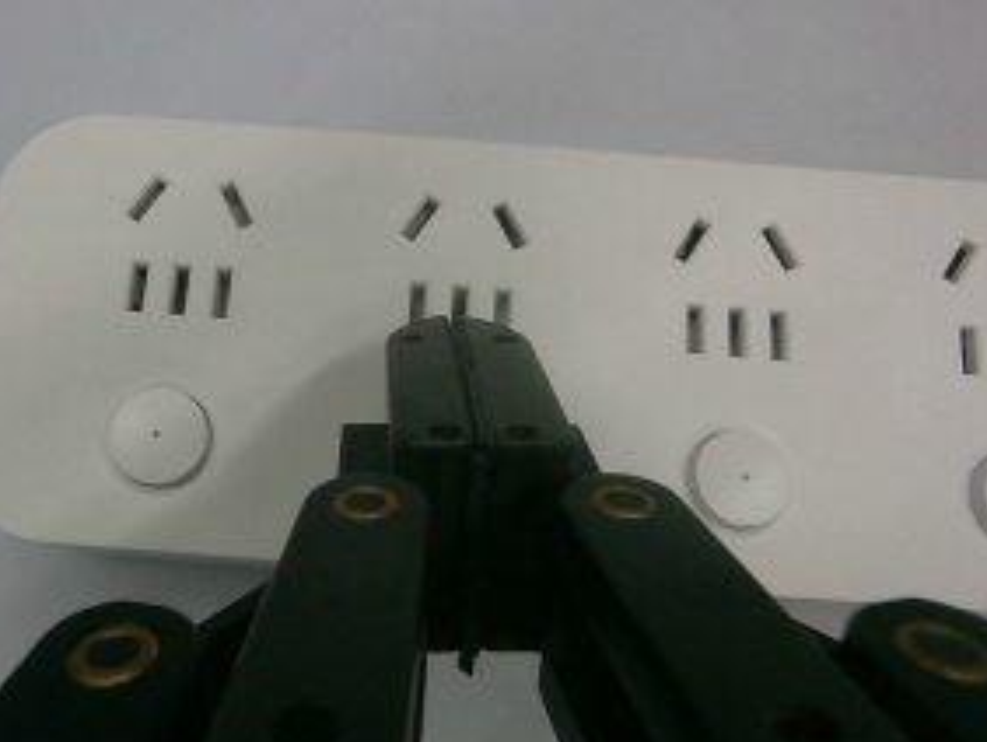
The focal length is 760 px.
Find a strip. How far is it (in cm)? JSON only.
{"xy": [740, 225], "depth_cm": 11.8}
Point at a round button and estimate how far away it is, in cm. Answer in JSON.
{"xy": [162, 432], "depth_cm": 10.9}
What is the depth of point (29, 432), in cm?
11.0
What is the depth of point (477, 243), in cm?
11.7
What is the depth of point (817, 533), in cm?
10.9
